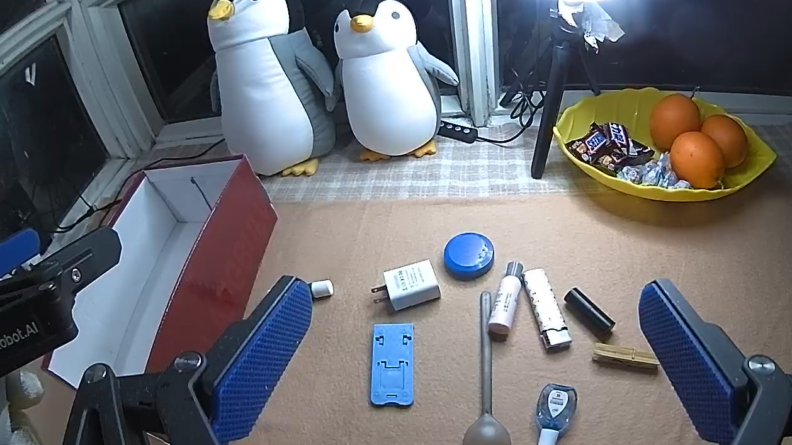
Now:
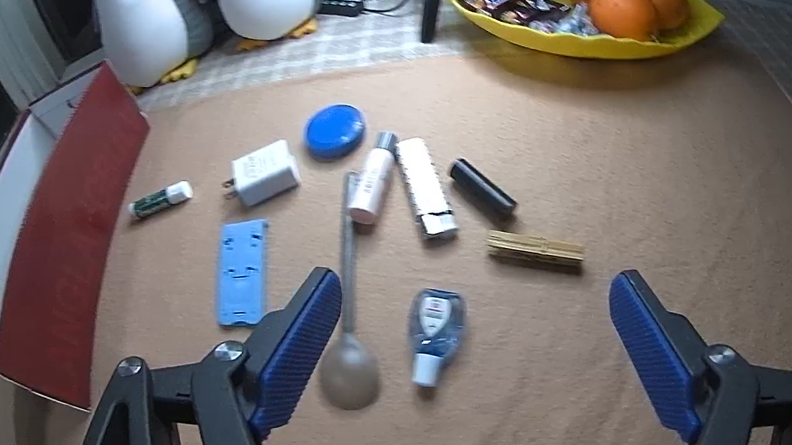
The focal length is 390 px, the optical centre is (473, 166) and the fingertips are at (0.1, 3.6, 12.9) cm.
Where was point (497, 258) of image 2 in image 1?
[599, 362]
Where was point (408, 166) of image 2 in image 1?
[535, 291]
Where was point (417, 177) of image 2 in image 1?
[541, 300]
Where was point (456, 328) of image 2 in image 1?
[570, 411]
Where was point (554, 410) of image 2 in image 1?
out of view
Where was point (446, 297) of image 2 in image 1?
[565, 390]
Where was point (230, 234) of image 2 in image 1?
[380, 332]
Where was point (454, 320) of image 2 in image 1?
[570, 406]
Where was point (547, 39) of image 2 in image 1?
[637, 189]
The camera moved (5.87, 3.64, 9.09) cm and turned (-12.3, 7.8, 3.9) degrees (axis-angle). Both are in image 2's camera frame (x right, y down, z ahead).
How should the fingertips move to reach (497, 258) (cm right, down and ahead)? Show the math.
Same point in image 1: (599, 362)
Lens distortion: too large to triangulate
Depth ≈ 24.6 cm
Right of the camera = (x - centre x) * depth / focal length = (497 - 473) * 24.6 / 390 = 1.5 cm
Down from the camera = (y - centre y) * depth / focal length = (258 - 166) * 24.6 / 390 = 5.8 cm
From the fingertips = (right, down, depth) - fingertips = (1.5, 5.8, 24.6) - (0.1, 3.6, 12.9) = (1.4, 2.2, 11.7) cm
Would the fingertips close on that exact spot? no
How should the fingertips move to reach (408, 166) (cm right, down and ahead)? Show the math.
Same point in image 1: (535, 291)
Lens distortion: small
Corrected for the turn = (535, 291) rotated by (12.3, -7.8, -3.9) degrees = (485, 200)
Parallax in x = 485 - 408 = 77 px
Pixels from centre = 485 - 473 = 12 px
Depth = (focal length * move right - pixels from centre * move ahead) / parallax = (390 * 5.87 - 12 * 9.09) / 77 = (2289.3 - 109.08) / 77 = 2180.22 / 77 = 28.3 cm
Right of the camera = (x - centre x) * depth / focal length = (408 - 473) * 28.3 / 390 = -4.7 cm
Down from the camera = (y - centre y) * depth / focal length = (166 - 166) * 28.3 / 390 = 0.0 cm
From the fingertips = (right, down, depth) - fingertips = (-4.7, 0.0, 28.3) - (0.1, 3.6, 12.9) = (-4.8, -3.6, 15.4) cm
Would the fingertips close on that exact spot? no
